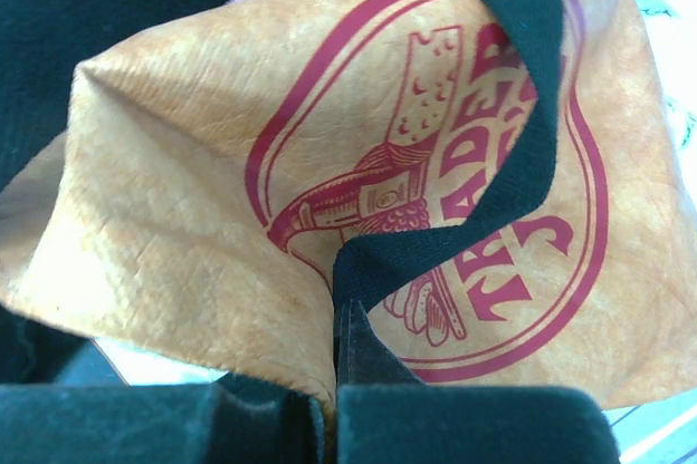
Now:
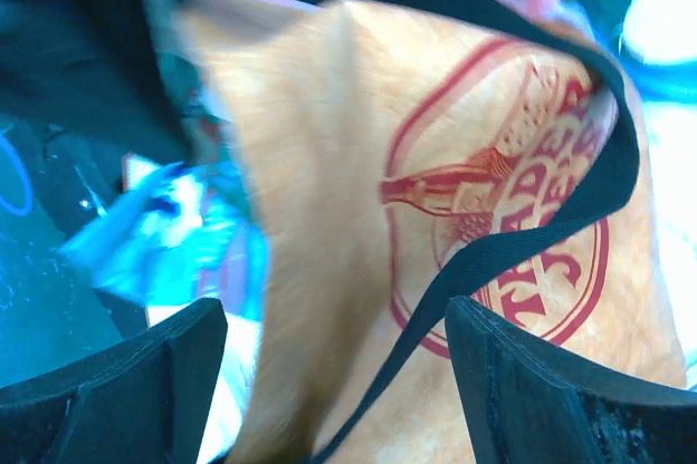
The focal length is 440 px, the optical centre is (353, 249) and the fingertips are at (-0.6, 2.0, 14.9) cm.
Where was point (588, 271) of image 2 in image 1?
[583, 229]
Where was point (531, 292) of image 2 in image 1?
[507, 276]
